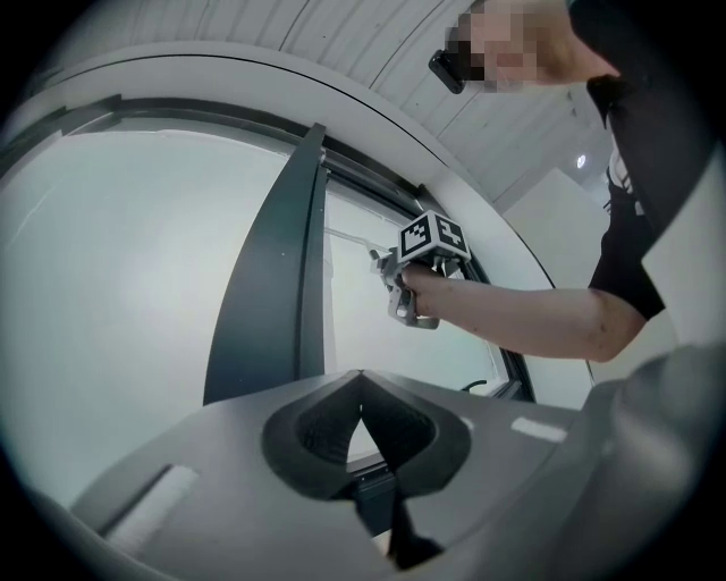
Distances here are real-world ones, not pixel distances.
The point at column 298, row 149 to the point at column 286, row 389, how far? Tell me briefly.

Roughly 57.7 cm.

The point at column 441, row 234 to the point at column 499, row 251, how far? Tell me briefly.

Roughly 76.5 cm.

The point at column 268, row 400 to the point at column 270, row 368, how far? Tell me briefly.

Roughly 7.4 cm.

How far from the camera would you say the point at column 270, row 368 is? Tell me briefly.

It's 12.4 cm away.

